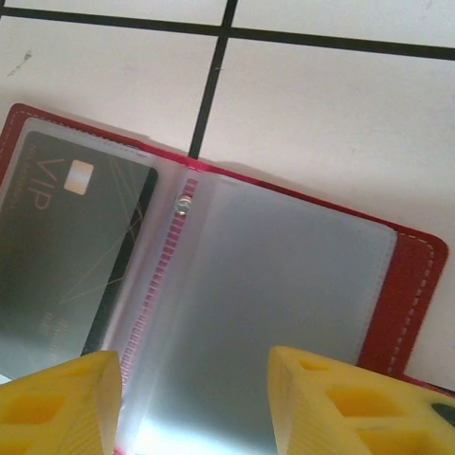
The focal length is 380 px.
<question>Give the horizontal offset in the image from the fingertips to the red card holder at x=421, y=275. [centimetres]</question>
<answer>right: 6.7 centimetres</answer>
